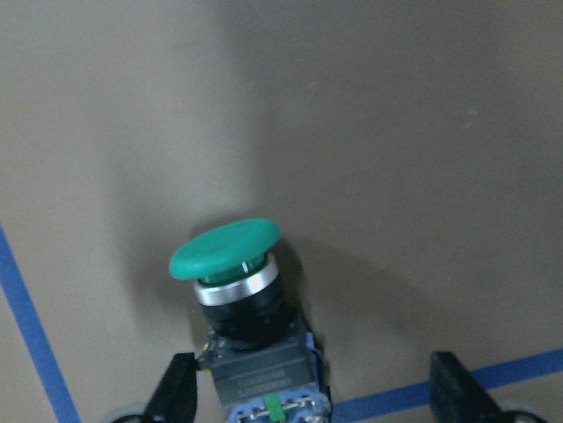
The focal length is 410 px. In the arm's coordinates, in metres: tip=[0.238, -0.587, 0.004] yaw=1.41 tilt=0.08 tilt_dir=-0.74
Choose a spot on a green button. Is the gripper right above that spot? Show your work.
Green button: at (225, 255)
Where the gripper would land: (315, 359)
Error right in the image ≈ -0.029 m
Error up in the image ≈ 0.051 m
Image right, in the arm's axes = (cos(yaw), sin(yaw)) = (cos(1.41), sin(1.41)) = (0.160, 0.987)
Image up, in the arm's axes = (-sin(yaw), cos(yaw)) = (-0.987, 0.160)
Move = error right × image right + error up × image up = -0.029 × (0.160, 0.987) + 0.051 × (-0.987, 0.160) = (-0.055, -0.020) m
Goal = tip + move = (0.238, -0.587) + (-0.055, -0.020) = (0.183, -0.607) m
Distance to move = √((-0.055)² + (-0.020)²) = 0.059 m
Lined up (within 0.02 m)? 0.059 ≥ 0.02, so no
